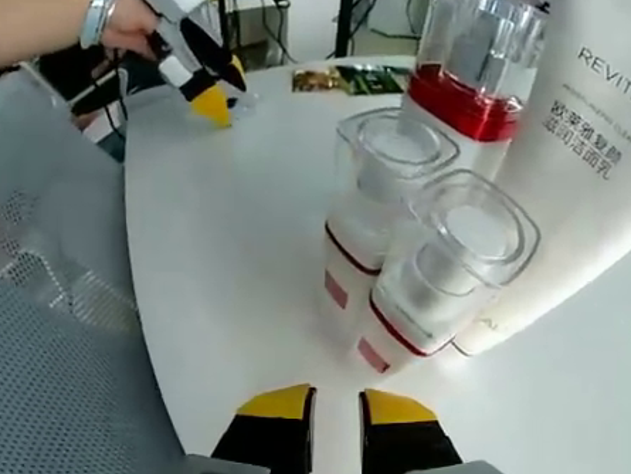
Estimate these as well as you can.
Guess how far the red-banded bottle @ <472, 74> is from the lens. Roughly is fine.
The camera is 7 centimeters from the red-banded bottle @ <472, 74>.
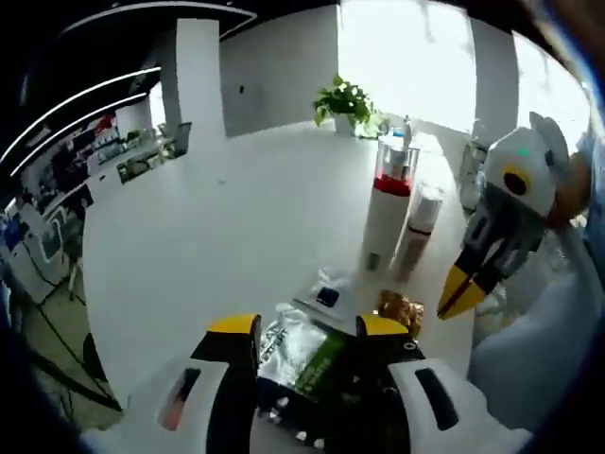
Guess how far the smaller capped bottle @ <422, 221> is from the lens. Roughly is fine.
The camera is 18 centimeters from the smaller capped bottle @ <422, 221>.
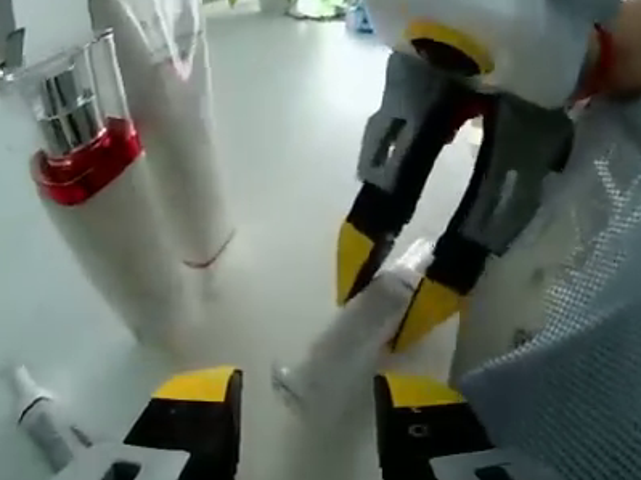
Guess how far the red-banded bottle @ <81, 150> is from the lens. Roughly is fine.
The camera is 9 centimeters from the red-banded bottle @ <81, 150>.
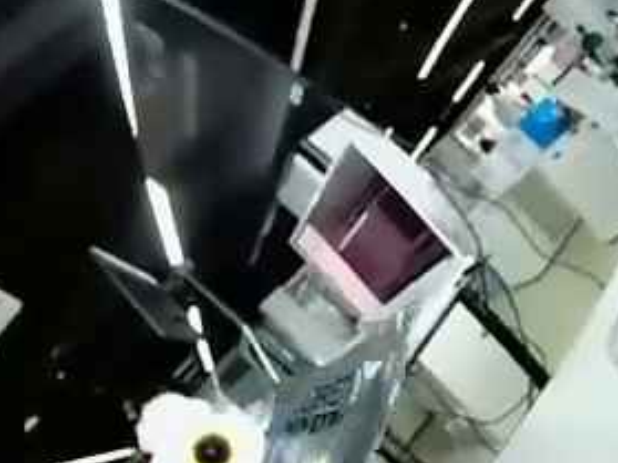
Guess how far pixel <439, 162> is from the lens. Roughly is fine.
The camera is 469 centimeters from pixel <439, 162>.
